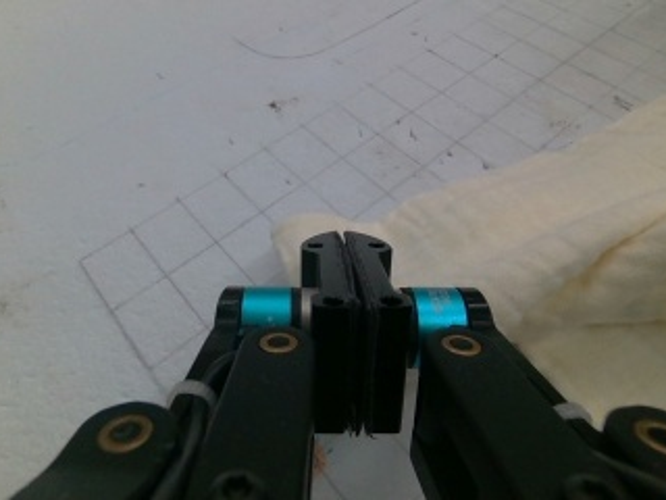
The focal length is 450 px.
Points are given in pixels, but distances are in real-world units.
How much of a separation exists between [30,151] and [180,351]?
0.111 metres

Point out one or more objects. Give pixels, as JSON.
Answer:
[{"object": "cloth", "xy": [585, 209]}]

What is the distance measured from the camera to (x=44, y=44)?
21.1 centimetres

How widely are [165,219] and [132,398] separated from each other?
6.3 centimetres

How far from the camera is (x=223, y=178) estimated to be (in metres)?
0.168

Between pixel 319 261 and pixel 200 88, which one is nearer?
pixel 319 261

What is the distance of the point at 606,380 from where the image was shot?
0.374ft

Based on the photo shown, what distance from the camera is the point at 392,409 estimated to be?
8.1cm

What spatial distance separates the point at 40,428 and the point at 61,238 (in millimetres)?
64

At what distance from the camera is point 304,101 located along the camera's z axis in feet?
0.637

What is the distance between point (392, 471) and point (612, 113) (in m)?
0.172

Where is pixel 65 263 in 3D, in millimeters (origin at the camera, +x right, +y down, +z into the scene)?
(-90, 5, 144)

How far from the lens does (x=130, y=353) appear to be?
0.129 meters

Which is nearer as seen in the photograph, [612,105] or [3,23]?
[612,105]

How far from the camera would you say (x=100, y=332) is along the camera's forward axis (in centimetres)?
13.2

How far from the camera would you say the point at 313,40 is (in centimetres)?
21.9

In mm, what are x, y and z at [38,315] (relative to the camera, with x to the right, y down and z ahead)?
(-92, 20, 134)

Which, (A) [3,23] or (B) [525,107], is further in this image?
(A) [3,23]
